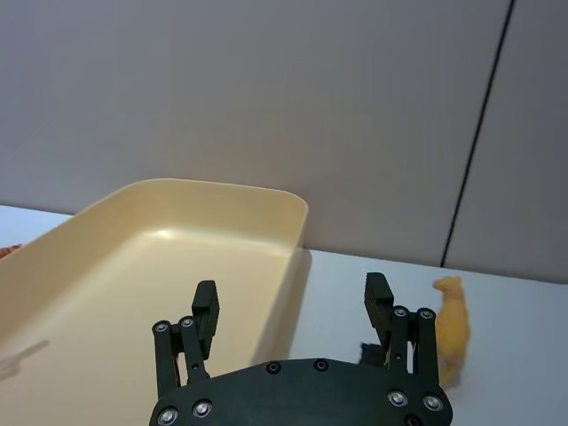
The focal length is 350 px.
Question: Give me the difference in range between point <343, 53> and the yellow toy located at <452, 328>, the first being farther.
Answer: 9.1 centimetres

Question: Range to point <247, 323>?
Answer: 36.4 centimetres

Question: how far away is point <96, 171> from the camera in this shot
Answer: 51.1 centimetres

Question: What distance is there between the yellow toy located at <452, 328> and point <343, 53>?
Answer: 29.7 centimetres

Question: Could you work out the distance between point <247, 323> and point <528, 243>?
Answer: 36.0 centimetres

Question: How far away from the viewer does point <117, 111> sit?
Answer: 46.2 centimetres

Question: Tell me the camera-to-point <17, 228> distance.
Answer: 51.4 centimetres

